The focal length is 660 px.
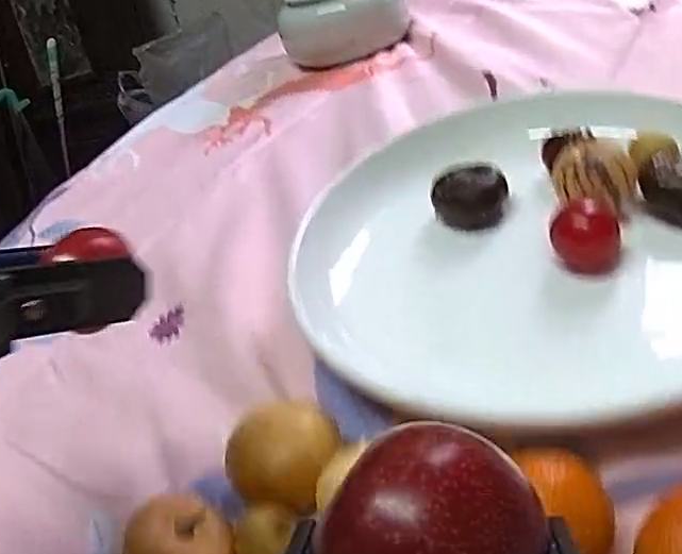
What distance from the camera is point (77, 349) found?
38.3 centimetres

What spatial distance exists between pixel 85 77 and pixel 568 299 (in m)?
1.726

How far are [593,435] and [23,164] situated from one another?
201.8cm

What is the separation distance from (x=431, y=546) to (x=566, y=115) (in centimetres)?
33.1

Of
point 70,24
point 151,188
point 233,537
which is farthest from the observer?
point 70,24

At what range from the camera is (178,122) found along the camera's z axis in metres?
0.646

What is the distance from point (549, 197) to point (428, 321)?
10.7cm

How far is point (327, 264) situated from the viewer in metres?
0.327

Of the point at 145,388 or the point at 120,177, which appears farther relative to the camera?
the point at 120,177

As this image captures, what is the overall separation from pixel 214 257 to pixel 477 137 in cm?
17.6

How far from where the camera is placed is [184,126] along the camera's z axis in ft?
2.088

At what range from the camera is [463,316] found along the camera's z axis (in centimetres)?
28.8

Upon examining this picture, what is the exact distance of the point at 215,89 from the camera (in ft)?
2.219

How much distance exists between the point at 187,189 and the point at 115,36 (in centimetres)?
141.9

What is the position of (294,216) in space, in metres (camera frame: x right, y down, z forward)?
(-0.030, -0.039, 0.418)

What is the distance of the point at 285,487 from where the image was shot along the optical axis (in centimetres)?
22.3

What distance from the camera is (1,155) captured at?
6.202 ft

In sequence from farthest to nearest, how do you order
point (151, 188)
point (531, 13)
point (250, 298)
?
point (531, 13) > point (151, 188) > point (250, 298)

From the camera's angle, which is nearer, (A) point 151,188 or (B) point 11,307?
(B) point 11,307

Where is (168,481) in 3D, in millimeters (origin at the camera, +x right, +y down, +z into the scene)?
(-77, 86, 269)

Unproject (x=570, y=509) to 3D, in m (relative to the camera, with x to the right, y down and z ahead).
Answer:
(0.063, 0.064, 0.165)

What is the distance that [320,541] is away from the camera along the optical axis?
106 mm

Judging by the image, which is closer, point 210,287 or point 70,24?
point 210,287
